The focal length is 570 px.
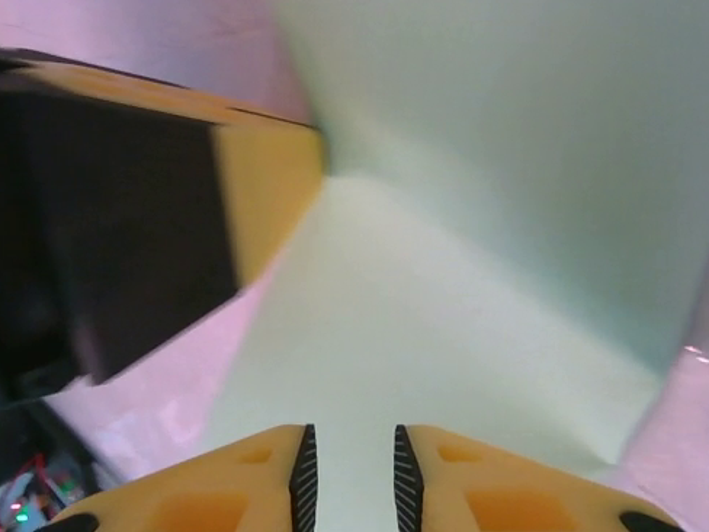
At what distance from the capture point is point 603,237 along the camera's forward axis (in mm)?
104

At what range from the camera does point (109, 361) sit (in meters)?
0.11

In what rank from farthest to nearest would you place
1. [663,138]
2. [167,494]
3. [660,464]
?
[660,464], [663,138], [167,494]

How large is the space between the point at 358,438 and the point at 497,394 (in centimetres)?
5.7

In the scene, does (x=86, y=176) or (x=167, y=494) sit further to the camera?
(x=86, y=176)

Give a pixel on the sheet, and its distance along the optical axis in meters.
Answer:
[513, 77], 0.104 meters

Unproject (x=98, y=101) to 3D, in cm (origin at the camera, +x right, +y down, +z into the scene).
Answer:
(-4.3, -2.7, 9.3)

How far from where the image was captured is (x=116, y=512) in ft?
0.21

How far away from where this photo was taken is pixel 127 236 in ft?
0.34

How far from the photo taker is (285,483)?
0.07 metres

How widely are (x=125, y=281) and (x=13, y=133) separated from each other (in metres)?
0.03

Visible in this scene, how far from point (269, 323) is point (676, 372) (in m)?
0.12

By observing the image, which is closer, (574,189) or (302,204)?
(574,189)

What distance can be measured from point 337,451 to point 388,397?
0.04 meters

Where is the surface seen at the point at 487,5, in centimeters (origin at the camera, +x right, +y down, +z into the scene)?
(2.4, -4.8, 10.2)

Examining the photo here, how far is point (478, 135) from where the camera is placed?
112 mm

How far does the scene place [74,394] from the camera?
357 mm

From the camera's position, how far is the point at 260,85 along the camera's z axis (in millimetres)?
148
